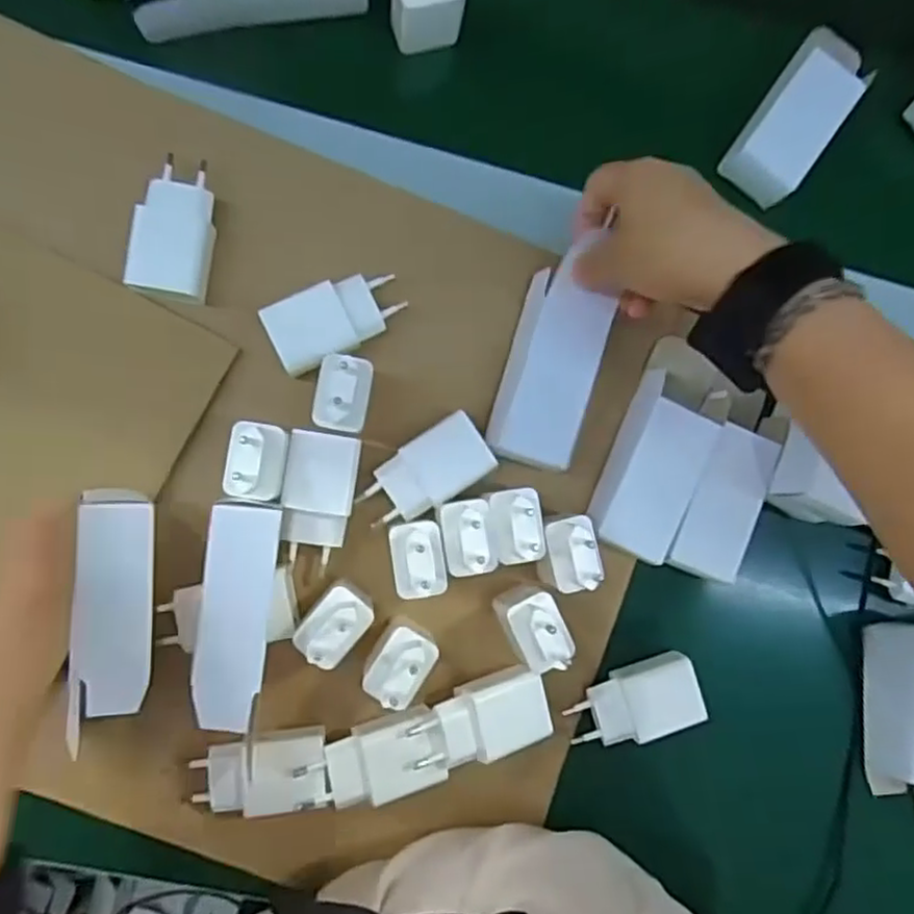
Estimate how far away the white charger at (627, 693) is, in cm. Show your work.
Edges: (571, 740), (702, 695)
Actual size ≈ 8.3 cm
Size in pixels = sqrt((702 - 571)^2 + (740 - 695)^2) = 139 px
Focal length ≈ 720 px
Distance from the camera = focal length * actual size / size in pixels = 720 * 8.3 / 139 = 43.0 cm
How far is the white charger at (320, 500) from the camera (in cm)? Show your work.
Edges: (342, 435), (322, 572)
Actual size ≈ 7.8 cm
Size in pixels = sqrt((342 - 322)^2 + (572 - 435)^2) = 138 px
Distance from the camera = focal length * actual size / size in pixels = 720 * 7.8 / 138 = 40.7 cm
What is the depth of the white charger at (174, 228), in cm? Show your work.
Edges: (170, 153), (146, 293)
Actual size ≈ 7.9 cm
Size in pixels = sqrt((170 - 146)^2 + (293 - 153)^2) = 142 px
Distance from the camera = focal length * actual size / size in pixels = 720 * 7.9 / 142 = 40.1 cm
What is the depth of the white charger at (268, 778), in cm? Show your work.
Edges: (191, 797), (327, 777)
Actual size ≈ 7.5 cm
Size in pixels = sqrt((327 - 191)^2 + (797 - 777)^2) = 137 px
Distance from the camera = focal length * actual size / size in pixels = 720 * 7.5 / 137 = 39.4 cm
